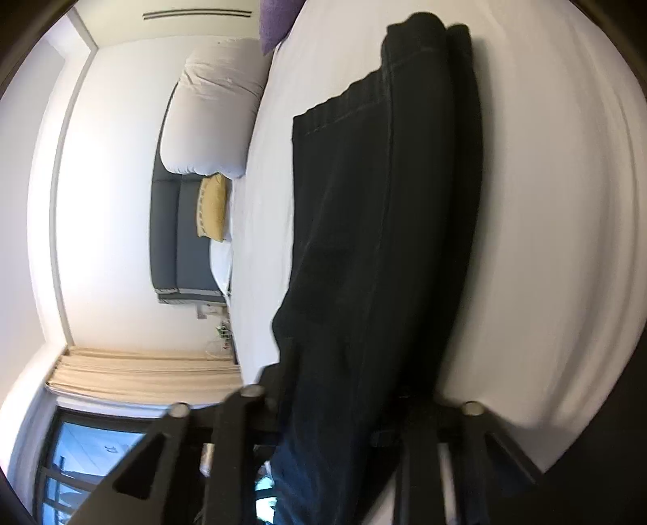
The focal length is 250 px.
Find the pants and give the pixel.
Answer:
(384,222)

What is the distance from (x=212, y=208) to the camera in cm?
131.8

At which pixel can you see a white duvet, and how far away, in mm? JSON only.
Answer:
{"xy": [218, 104], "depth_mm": 669}

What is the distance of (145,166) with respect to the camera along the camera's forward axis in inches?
58.22

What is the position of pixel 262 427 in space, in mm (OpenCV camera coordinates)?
(-20, 47, 69)

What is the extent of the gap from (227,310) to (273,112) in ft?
6.085

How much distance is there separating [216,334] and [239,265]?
1480 mm

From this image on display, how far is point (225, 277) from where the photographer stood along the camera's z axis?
1.481 metres

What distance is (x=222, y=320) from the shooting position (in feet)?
6.678

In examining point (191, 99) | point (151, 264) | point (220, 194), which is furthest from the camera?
point (151, 264)

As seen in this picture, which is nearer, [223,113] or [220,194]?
[223,113]

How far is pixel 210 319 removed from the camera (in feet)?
6.864

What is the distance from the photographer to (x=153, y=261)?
1665mm

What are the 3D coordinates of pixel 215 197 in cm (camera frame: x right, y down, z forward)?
(-64.7, -48.7, 130.8)

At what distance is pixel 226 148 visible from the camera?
0.763 m

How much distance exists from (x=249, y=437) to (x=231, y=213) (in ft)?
4.804

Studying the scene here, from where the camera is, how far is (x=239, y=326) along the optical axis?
1.002 meters

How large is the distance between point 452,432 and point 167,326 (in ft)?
7.971

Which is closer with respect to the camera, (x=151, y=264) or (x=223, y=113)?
(x=223, y=113)
